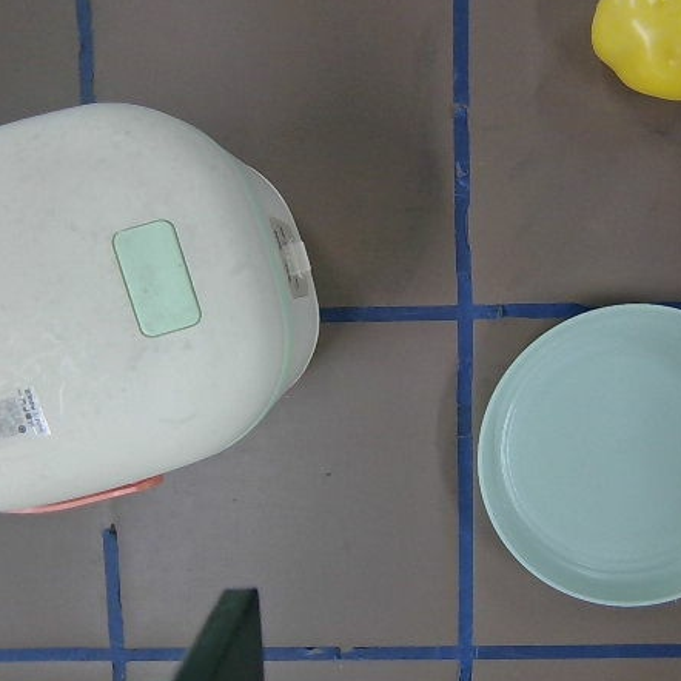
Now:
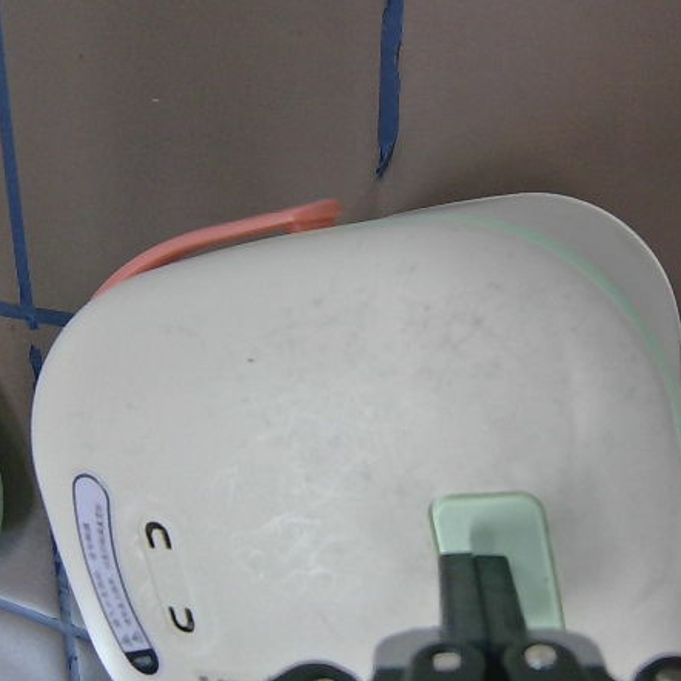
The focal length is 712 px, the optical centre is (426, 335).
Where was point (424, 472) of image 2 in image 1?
[106, 218]
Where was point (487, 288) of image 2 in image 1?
[131, 118]
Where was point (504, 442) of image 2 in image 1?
[148, 193]
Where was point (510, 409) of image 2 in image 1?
[149, 174]
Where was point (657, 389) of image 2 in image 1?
[228, 169]
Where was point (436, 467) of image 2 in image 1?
[113, 214]
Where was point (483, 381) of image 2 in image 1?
[133, 162]
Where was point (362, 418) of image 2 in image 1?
[68, 194]
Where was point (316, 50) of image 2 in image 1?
[29, 82]
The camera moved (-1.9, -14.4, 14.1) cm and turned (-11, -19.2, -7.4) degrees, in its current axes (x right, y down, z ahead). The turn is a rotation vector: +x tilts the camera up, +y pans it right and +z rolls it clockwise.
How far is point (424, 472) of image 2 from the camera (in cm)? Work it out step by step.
Match in image 1: (106, 218)
Lens distortion: small
With the camera's turn undone = (106, 218) rotated by (11, 19.2, 7.4) degrees = (380, 62)
Disparity in y = 62 - 472 = -410 px
Pixels from centre = 62 - 335 = -273 px
Depth = (focal length × move down - pixels from centre × move ahead) / disparity = (712 × (-14.4) - (-273) × 14.1) / (-410) = (-10252.8 - (-3849.3)) / (-410) = -6403.5 / (-410) = 15.6 cm
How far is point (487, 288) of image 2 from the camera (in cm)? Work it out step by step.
Match in image 1: (131, 118)
Lens distortion: small
With the camera's turn undone = (131, 118) rotated by (11, 19.2, 7.4) degrees = (411, -43)
Disparity in y = -43 - 288 = -331 px
Pixels from centre = -43 - 335 = -378 px
Depth = (focal length × move down - pixels from centre × move ahead) / disparity = (712 × (-14.4) - (-378) × 14.1) / (-331) = (-10252.8 - (-5329.8)) / (-331) = -4923 / (-331) = 14.9 cm
